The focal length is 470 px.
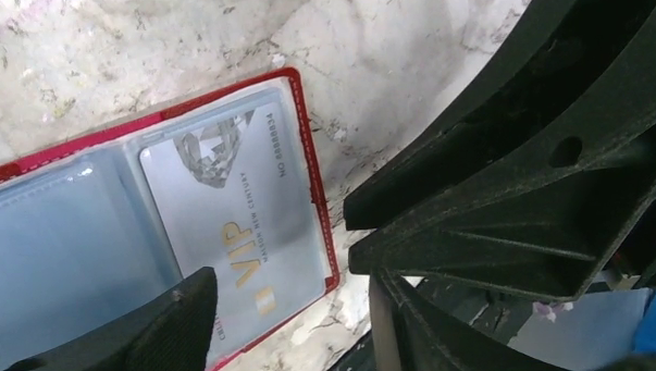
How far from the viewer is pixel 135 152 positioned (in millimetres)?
142

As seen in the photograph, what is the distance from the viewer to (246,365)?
19.9cm

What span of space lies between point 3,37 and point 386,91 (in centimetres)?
15.6

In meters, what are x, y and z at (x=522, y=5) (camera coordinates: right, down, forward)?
(0.121, -0.112, 0.304)

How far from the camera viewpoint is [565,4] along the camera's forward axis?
0.464ft

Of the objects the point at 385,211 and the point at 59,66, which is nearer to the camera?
the point at 59,66

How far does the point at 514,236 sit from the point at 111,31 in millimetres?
141

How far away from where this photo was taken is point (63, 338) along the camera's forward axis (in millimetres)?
135

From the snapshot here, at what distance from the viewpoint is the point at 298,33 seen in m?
0.188

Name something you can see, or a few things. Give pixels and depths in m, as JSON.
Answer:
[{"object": "silvery credit card", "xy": [236, 213], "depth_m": 0.172}]

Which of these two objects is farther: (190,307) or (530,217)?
(530,217)

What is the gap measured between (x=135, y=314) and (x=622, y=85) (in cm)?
12.6

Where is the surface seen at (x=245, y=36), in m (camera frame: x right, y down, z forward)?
(-0.030, -0.053, 0.172)

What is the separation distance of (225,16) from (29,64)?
0.212ft

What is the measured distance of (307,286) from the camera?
203 millimetres

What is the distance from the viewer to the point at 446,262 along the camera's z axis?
170mm

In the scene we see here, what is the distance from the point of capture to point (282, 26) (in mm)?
183

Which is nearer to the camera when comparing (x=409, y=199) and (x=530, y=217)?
(x=530, y=217)
